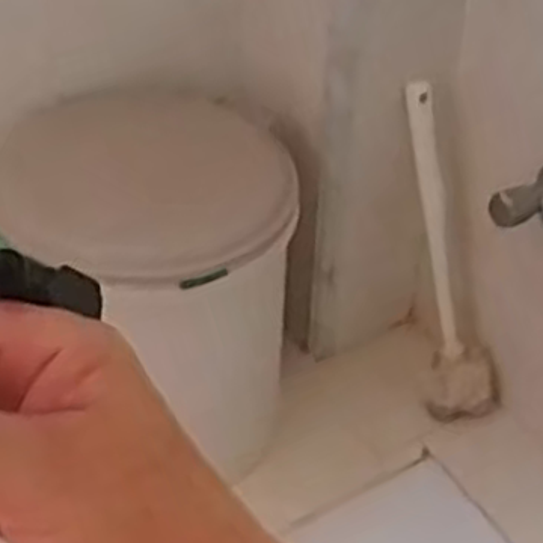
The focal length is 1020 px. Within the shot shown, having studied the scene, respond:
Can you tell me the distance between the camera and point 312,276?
3.549 ft

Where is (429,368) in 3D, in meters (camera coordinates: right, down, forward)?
(0.167, 0.103, 1.064)

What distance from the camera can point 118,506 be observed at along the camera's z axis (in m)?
0.235

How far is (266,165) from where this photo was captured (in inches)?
35.06

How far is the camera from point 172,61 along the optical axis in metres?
1.011

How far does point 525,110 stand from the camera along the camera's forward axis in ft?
3.073

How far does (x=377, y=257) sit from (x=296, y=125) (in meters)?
0.189

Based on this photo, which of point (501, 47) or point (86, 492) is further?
point (501, 47)

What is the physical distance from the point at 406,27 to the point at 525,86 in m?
0.140

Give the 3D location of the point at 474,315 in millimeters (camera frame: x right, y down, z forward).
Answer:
(216, 47, 1070)

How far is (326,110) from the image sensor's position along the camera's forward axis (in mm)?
963

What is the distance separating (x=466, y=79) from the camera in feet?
3.237

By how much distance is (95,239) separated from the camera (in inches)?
32.20

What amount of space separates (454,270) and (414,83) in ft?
0.729

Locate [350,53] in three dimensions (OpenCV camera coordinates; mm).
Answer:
(73, -196, 932)

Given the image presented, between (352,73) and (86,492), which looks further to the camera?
(352,73)

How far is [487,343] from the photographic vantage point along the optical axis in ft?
3.486

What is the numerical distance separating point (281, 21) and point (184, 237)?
0.254m

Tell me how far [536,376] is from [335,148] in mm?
302

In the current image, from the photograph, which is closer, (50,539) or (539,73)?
(50,539)

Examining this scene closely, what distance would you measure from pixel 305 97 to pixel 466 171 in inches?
7.29
